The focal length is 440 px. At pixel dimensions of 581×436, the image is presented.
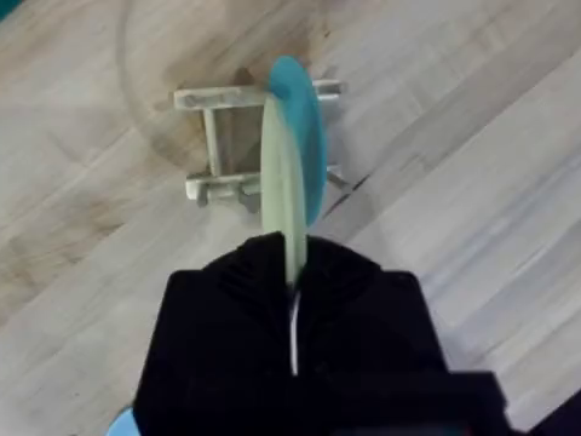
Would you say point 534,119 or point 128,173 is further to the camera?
point 534,119

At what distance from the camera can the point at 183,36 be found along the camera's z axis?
0.328 metres

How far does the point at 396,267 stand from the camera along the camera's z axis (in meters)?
0.407

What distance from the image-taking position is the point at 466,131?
386mm

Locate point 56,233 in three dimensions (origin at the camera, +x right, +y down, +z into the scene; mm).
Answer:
(-184, 12, 347)

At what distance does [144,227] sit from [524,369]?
0.405m

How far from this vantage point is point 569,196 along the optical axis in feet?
1.381

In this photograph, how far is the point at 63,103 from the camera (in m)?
0.325

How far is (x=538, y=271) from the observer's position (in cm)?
43.6

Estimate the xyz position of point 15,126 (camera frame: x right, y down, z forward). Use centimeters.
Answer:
(-20.3, -6.7, 32.3)

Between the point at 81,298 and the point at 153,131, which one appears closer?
the point at 153,131

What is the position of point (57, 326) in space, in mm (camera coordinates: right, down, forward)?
(-192, 90, 366)

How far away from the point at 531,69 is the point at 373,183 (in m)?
0.170

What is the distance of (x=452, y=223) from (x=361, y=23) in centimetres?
19.2

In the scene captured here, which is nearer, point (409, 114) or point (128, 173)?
point (128, 173)

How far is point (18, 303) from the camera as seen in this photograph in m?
0.355

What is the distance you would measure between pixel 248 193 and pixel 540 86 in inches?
10.73

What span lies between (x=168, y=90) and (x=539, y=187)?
0.340m

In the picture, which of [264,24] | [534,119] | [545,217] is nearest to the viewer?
[264,24]

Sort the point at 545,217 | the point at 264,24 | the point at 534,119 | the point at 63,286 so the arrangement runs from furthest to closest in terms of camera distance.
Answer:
the point at 545,217, the point at 534,119, the point at 63,286, the point at 264,24

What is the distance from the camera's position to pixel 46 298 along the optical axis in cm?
35.9

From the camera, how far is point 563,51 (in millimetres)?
384

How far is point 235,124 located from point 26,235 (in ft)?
0.606
